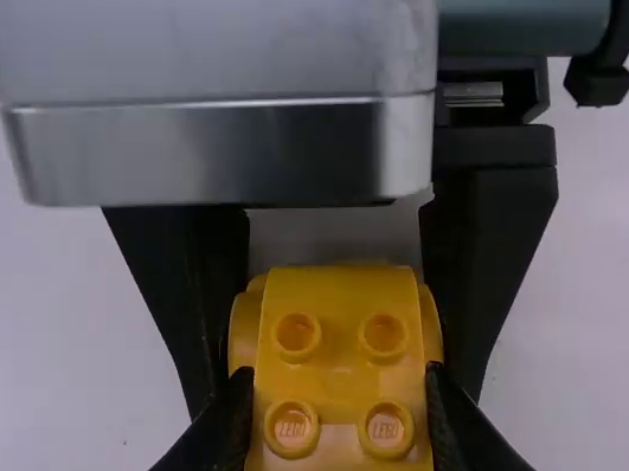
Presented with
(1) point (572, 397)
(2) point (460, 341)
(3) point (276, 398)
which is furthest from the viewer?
(1) point (572, 397)

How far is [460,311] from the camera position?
107mm

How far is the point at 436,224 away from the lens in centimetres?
12.9

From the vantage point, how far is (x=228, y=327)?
5.00 inches

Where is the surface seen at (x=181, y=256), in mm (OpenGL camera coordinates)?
(-29, -5, -104)

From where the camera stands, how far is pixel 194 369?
0.115m

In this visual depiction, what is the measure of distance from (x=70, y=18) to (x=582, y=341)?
15.9 centimetres

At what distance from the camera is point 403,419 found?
0.083 metres

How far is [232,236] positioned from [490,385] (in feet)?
0.297

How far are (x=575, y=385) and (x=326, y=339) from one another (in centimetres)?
9.4

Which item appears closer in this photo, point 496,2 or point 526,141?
point 496,2

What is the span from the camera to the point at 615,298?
152 millimetres

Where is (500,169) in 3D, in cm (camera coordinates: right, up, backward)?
(3.9, 1.4, -9.4)

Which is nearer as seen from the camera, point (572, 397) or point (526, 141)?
point (526, 141)

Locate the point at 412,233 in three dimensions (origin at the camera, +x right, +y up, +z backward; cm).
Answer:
(3.6, 0.1, -16.9)

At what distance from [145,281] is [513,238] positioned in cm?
8.2

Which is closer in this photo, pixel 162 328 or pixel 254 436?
pixel 254 436

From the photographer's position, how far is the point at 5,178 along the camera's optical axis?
188 mm

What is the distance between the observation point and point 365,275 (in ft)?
0.334

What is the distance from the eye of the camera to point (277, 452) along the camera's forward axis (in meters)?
0.080

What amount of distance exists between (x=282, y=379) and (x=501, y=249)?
0.054 m

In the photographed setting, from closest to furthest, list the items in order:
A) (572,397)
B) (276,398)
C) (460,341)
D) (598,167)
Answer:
(276,398), (460,341), (572,397), (598,167)

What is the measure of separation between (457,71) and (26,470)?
15.7cm
